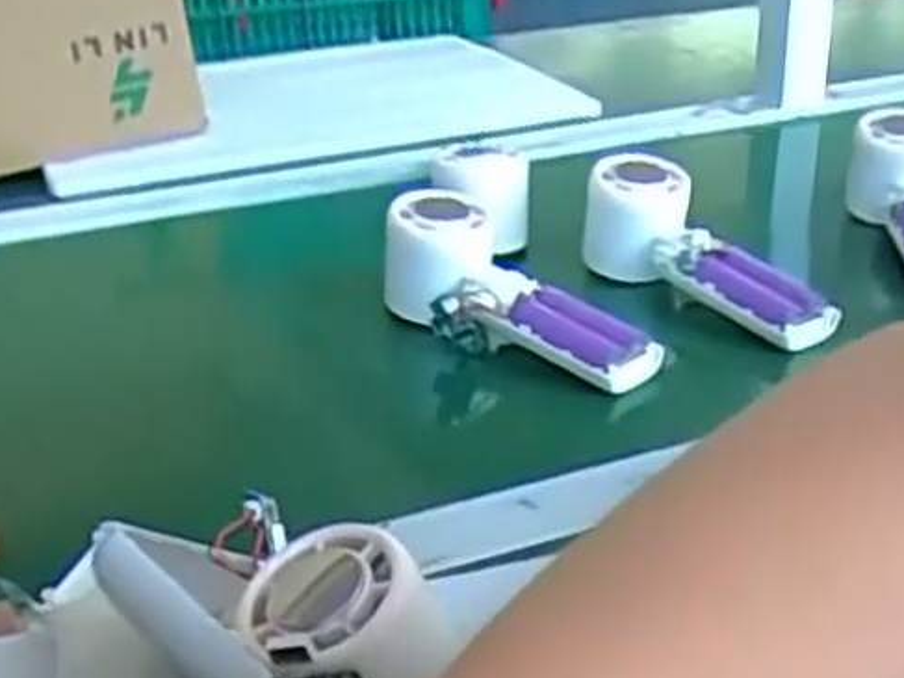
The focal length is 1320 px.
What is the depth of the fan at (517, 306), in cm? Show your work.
Opposite edges: (389, 205), (631, 391)
Real span ≈ 15.4 cm
Span in the image = sqrt((631 - 389)^2 + (391 - 205)^2) = 305 px
Distance from the camera = focal length * real span / span in the image = 1320 * 15.4 / 305 = 66.6 cm
